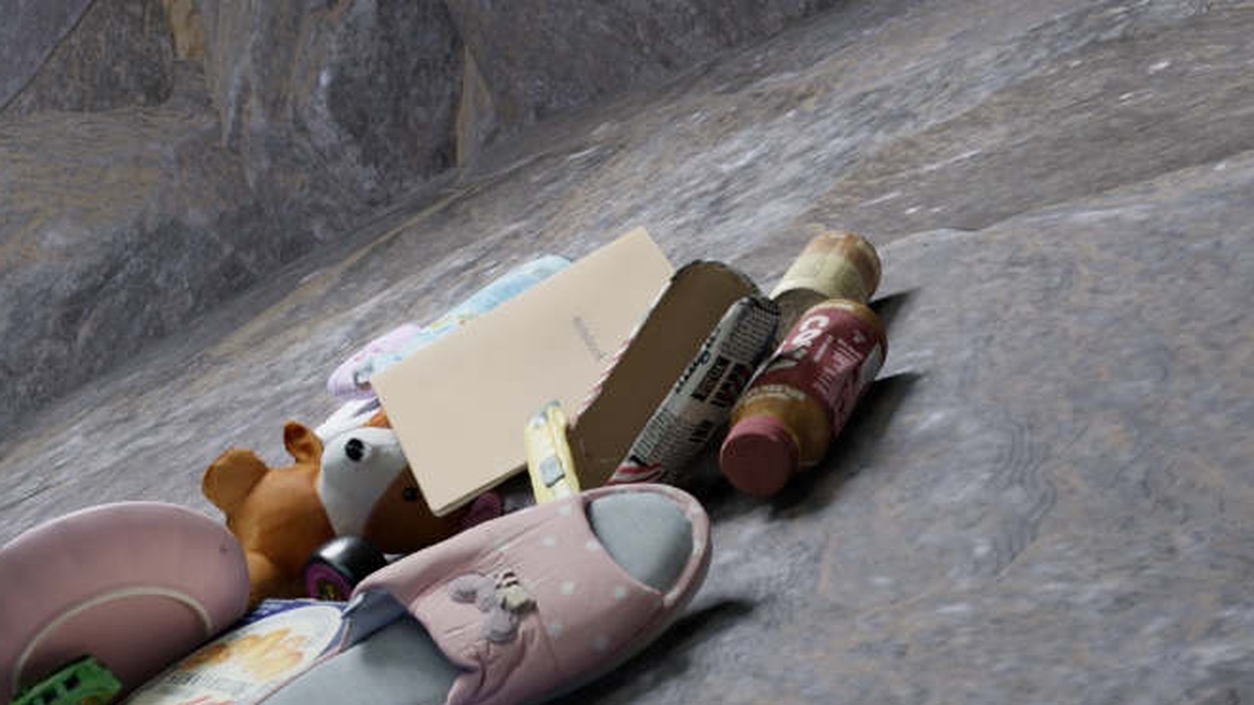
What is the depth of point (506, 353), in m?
1.097
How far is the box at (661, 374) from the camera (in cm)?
100.0
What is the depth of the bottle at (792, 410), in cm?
99.6
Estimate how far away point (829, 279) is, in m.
1.155
